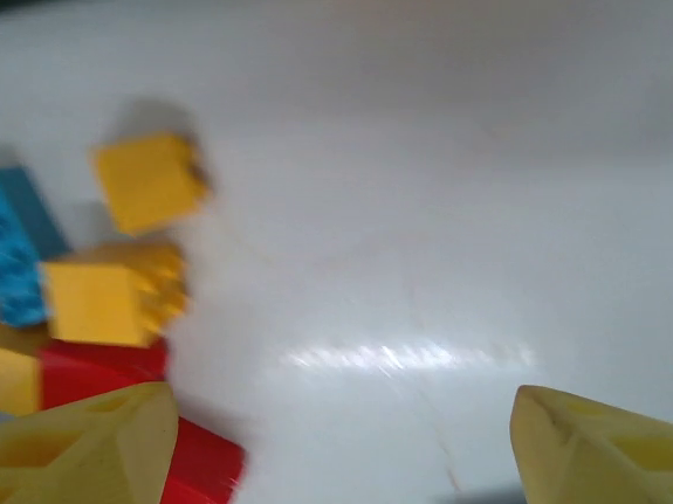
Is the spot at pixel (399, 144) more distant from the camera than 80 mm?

yes

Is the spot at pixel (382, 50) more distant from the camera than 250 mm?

no

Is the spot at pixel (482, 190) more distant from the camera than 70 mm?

yes

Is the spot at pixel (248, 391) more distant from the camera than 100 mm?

yes

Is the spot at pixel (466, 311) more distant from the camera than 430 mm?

no

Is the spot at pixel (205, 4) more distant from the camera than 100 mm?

yes

